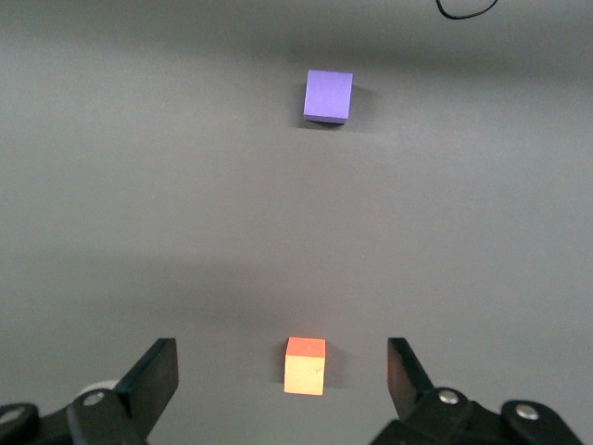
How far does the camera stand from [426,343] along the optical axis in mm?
588

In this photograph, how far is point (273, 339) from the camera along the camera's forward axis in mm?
604

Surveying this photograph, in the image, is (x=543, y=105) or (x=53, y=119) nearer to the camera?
(x=543, y=105)

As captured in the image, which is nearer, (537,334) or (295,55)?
(295,55)

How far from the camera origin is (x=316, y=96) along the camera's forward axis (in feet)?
1.60

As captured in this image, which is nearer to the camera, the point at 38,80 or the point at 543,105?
the point at 543,105

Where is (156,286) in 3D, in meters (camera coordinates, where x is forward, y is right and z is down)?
(0.604, -0.242, 0.105)

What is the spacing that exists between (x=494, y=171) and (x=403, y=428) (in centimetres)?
54.7

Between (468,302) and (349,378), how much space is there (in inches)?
9.16

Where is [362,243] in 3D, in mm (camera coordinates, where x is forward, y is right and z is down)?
(571, 101, 31)

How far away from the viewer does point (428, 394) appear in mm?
111

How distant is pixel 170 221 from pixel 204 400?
0.32m

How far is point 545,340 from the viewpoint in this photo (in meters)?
0.57

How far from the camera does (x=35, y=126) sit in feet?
1.90

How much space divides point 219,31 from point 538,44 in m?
0.47

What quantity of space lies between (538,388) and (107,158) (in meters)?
0.80

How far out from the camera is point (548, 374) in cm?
58.2

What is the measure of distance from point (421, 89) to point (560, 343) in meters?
0.46

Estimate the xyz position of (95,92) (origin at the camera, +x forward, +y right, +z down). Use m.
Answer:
(0.565, -0.323, -0.209)

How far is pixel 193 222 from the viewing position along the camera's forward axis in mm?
584

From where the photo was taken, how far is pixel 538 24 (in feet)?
1.68
